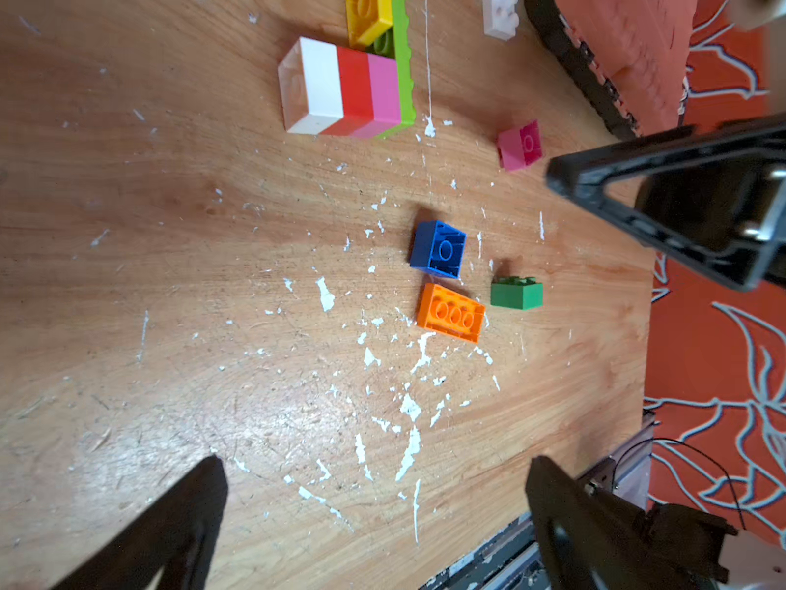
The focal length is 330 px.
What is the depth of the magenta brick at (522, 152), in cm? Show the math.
Physical size ≈ 3.3 cm
Endpoints: (514, 128), (527, 167)
Size in pixels = √((527 − 514)² + (167 − 128)²) = 41 px
Distance from the camera = focal length × physical size ÷ size in pixels = 330 × 3.3 ÷ 41 = 26.6 cm
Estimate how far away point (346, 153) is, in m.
0.206
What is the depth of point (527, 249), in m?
0.330
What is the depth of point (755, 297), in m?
0.528
